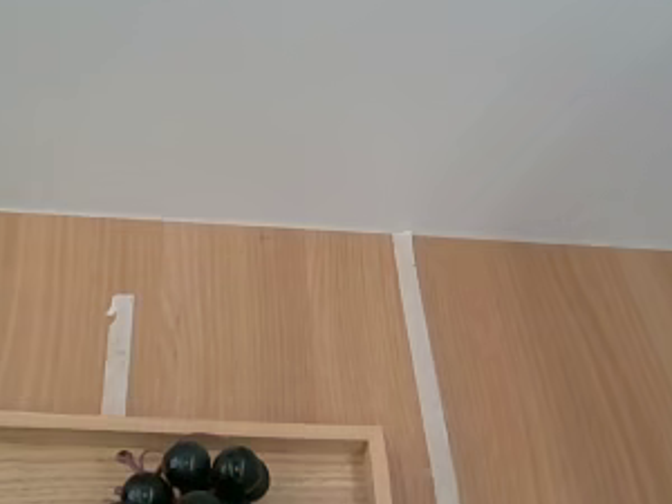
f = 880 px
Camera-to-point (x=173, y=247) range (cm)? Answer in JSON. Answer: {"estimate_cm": 50.2}
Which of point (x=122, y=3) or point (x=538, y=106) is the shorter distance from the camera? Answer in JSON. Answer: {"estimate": "point (x=122, y=3)"}
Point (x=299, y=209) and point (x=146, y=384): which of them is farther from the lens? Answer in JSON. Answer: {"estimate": "point (x=299, y=209)"}
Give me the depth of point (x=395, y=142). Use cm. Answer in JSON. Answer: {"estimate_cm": 48.8}
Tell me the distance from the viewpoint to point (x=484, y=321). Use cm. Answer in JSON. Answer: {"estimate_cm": 50.4}
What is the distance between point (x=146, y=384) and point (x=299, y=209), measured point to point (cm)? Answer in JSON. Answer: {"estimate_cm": 14.4}
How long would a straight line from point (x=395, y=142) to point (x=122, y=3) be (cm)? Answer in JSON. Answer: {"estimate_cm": 16.2}
